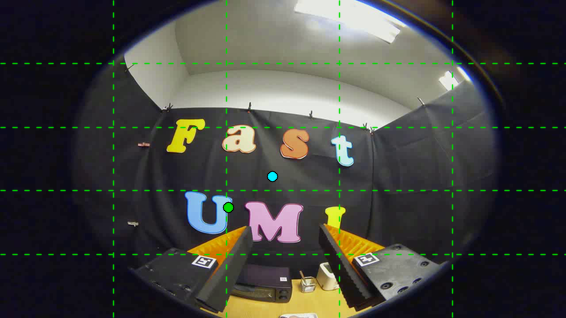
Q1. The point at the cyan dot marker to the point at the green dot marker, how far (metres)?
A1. 0.349 metres

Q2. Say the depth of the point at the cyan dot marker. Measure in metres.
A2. 0.859 metres

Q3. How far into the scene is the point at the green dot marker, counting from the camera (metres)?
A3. 0.748 metres

